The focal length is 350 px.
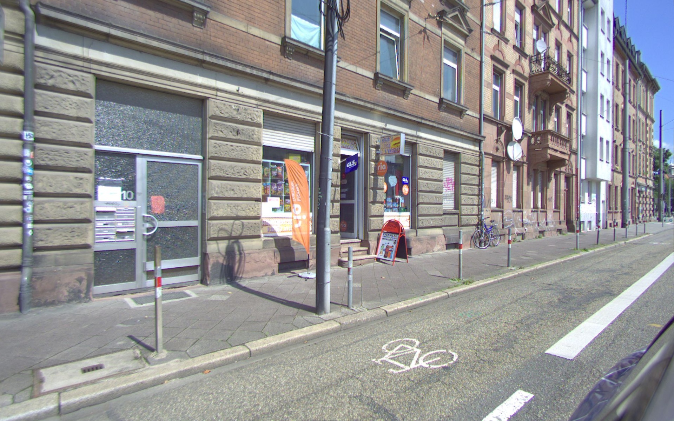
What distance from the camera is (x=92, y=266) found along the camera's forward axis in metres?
5.20

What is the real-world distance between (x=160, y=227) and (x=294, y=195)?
2496 millimetres

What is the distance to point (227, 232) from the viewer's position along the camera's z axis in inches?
260

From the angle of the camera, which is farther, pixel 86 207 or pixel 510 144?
pixel 510 144

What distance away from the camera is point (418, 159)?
34.9 feet

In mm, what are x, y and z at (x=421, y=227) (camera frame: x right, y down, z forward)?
(2754, 614, 10753)

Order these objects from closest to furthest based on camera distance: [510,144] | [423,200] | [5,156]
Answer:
[5,156] → [423,200] → [510,144]

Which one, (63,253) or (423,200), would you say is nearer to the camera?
(63,253)

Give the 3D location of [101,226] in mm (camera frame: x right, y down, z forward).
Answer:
(-3801, 313, 5740)

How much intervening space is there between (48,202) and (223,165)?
2638 mm

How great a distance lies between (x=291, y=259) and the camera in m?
7.42

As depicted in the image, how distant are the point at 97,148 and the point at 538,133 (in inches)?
677

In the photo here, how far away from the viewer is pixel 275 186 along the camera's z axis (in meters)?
7.69

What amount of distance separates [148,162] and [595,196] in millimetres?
27821

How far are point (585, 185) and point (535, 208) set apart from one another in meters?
9.01

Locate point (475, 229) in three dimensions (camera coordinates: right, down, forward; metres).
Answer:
(5.26, 0.83, 12.86)

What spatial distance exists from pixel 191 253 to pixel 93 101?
2.80 m

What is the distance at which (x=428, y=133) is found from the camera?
1096 centimetres

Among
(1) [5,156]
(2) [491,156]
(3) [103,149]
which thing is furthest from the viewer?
(2) [491,156]

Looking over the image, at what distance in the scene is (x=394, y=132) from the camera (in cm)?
981

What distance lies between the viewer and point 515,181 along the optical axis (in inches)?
627

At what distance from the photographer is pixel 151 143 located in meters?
5.94
